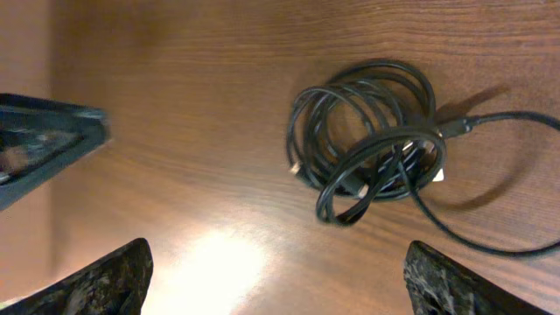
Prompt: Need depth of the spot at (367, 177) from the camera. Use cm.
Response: 25.9cm

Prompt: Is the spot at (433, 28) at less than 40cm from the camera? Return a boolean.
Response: True

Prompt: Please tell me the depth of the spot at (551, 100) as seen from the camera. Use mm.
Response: 199mm

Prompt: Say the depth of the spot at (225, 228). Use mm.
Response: 385mm

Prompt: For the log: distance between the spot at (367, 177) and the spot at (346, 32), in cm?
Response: 14.3cm

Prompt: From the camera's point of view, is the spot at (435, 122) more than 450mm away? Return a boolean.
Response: False

